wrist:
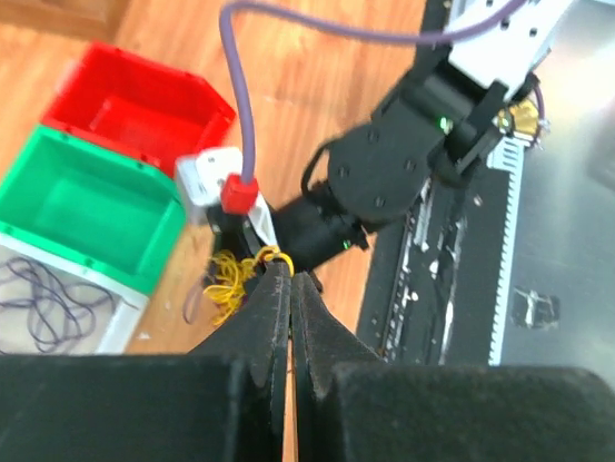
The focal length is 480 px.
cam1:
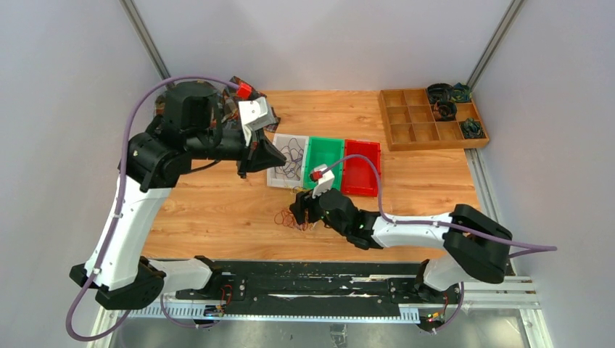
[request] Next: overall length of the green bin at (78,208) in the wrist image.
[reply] My estimate is 183 mm.
